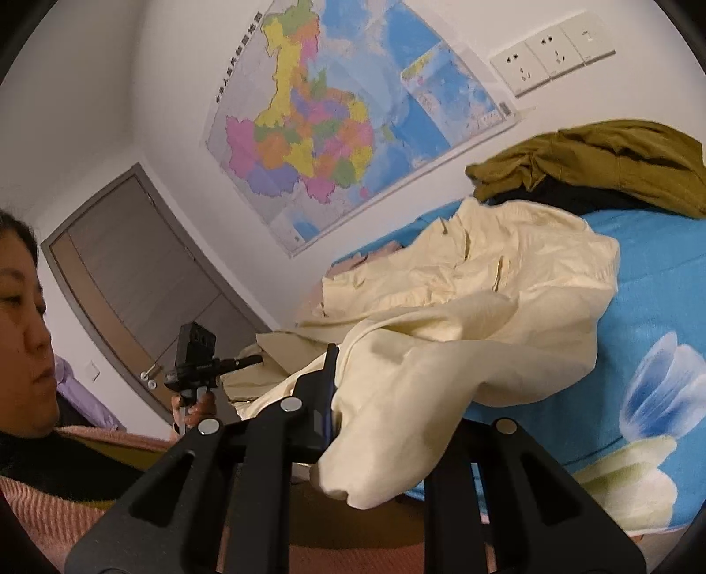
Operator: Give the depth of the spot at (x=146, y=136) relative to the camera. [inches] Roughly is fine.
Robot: About 44 in.
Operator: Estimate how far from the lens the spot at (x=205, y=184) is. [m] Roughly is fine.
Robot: About 1.07 m.
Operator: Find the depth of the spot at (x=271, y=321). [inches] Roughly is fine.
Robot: About 66 in.
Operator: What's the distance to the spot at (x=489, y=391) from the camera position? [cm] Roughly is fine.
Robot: About 8 cm.
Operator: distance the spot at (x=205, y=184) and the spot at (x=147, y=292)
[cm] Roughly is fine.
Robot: About 75 cm.
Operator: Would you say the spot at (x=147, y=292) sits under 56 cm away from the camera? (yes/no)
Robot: No.
